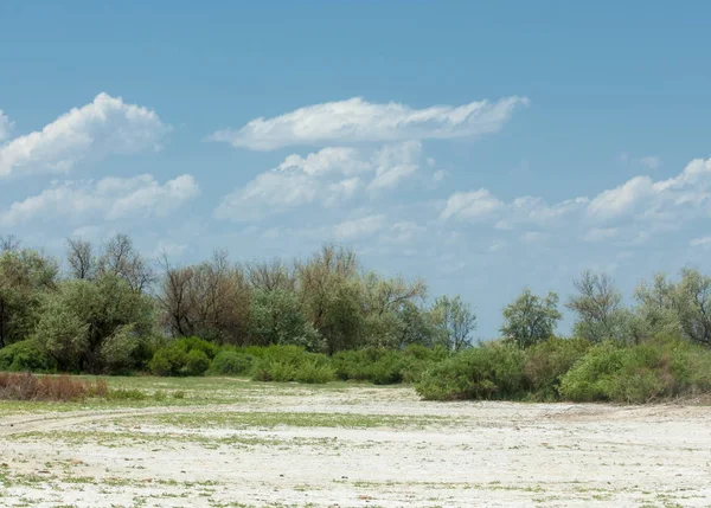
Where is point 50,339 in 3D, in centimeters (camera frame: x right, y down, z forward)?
(-1728, 483, 5825)

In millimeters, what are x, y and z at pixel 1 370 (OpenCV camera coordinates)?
(-19553, 6419, 56844)

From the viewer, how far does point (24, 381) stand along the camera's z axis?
36156 mm

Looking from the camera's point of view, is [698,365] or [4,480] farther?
[698,365]

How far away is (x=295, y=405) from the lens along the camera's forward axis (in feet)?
126

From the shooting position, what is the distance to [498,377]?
41281 mm

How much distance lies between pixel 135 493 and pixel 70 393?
2268 cm

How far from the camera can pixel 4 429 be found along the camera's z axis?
2514cm

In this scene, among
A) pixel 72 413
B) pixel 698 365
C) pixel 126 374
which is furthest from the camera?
pixel 126 374

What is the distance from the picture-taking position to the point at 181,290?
79.8m

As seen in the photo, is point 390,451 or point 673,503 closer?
point 673,503

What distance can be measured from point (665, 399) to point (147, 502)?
2654 centimetres

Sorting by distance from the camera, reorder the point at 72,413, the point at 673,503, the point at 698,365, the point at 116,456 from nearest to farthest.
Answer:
the point at 673,503 → the point at 116,456 → the point at 72,413 → the point at 698,365

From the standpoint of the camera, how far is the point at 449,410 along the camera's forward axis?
119 feet

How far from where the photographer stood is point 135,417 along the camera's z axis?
98.7ft

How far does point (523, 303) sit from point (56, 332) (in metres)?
32.9

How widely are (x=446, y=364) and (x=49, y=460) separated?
79.3 ft

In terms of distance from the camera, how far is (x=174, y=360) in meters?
59.2

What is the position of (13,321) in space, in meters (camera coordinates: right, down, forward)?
(-22.79, 4.50, 68.56)

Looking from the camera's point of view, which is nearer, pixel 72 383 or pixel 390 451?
pixel 390 451

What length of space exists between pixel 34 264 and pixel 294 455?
63.1 m

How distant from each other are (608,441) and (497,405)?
526 inches

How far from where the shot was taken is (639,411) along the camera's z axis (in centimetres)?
3428
